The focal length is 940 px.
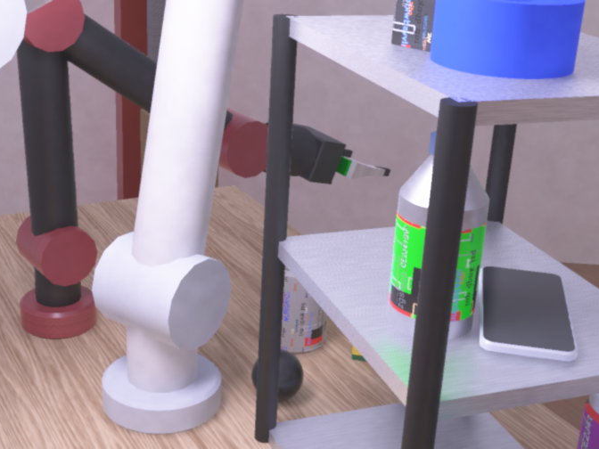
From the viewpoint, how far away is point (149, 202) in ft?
2.989

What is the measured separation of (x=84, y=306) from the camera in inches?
44.59

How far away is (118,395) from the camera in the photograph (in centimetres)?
95.4

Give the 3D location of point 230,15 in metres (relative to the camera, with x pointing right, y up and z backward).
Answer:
(-0.065, 0.196, -0.881)

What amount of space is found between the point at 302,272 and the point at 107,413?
0.297 m

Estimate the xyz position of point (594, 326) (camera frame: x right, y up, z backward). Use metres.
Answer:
(0.232, -0.080, -0.746)

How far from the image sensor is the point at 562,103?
0.577 metres

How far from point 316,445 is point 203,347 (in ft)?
0.817

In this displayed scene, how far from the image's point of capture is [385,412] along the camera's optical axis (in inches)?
38.89

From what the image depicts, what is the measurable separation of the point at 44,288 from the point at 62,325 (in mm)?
50

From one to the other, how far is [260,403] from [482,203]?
1.182ft

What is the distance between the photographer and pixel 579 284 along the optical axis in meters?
0.819

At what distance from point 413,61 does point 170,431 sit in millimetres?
485

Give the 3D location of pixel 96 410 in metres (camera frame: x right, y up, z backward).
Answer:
(-0.213, -0.195, -0.988)

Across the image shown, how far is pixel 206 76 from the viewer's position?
88.3 cm

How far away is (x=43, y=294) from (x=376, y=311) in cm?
52.3

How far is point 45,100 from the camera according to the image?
1030 mm

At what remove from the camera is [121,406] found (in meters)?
0.949
